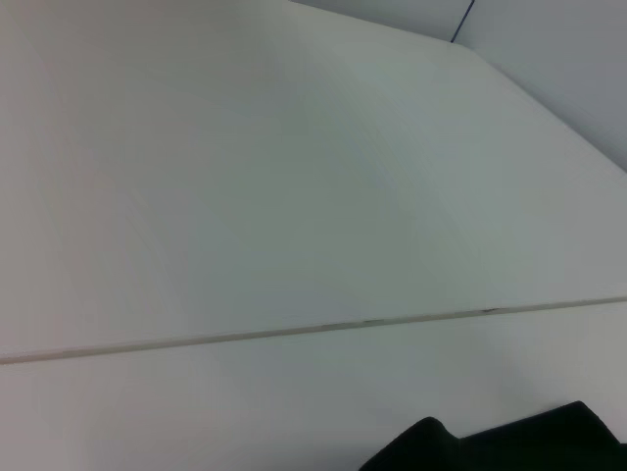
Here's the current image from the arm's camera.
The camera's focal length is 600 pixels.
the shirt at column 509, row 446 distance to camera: 12.6 inches
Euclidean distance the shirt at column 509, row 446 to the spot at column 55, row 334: 9.3 inches
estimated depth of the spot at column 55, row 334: 10.9 inches
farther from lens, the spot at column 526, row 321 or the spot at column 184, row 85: the spot at column 184, row 85
